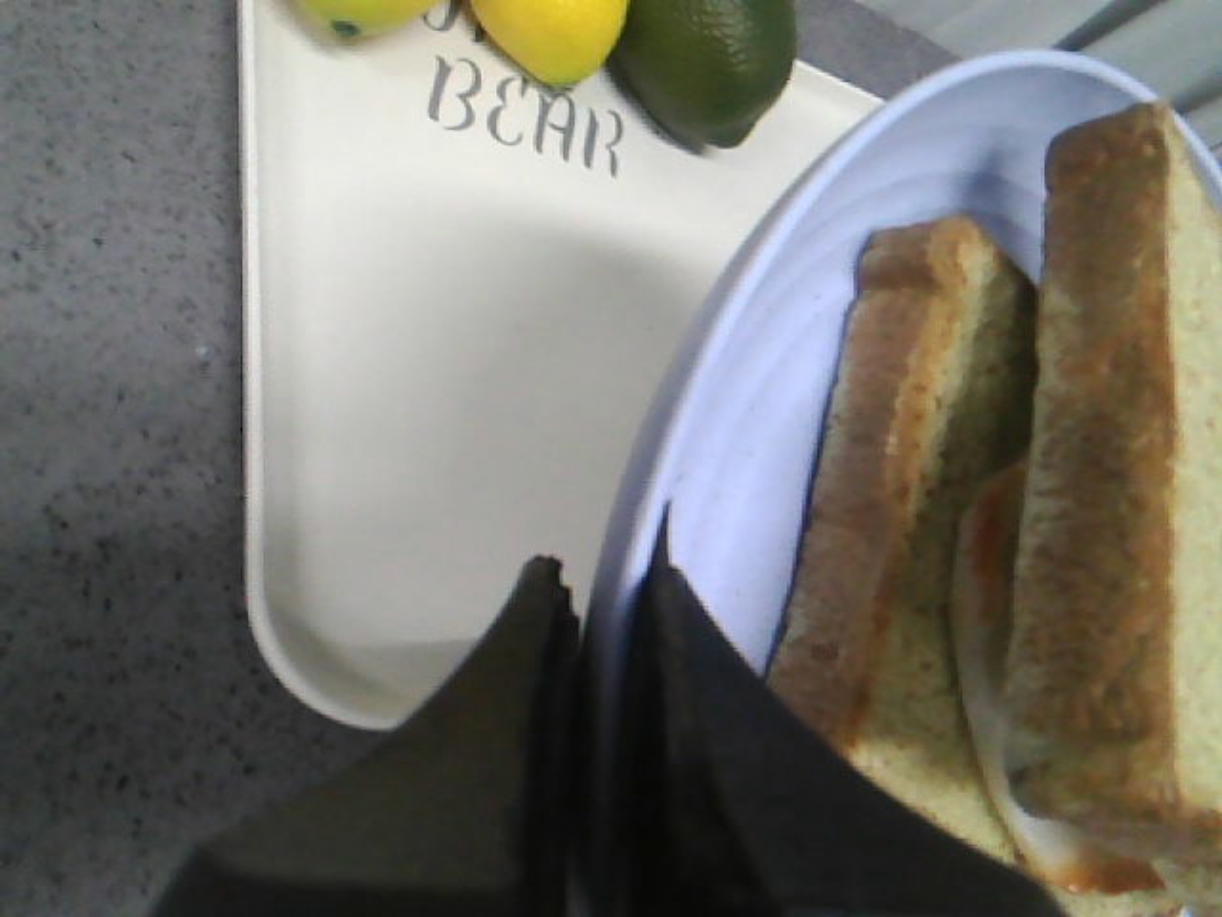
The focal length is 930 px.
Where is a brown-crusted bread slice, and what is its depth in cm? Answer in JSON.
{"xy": [1114, 663], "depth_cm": 13.1}
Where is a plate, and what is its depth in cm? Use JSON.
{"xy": [485, 256], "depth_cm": 30.0}
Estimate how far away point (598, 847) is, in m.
0.102
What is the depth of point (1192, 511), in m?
0.138
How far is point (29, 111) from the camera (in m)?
0.232
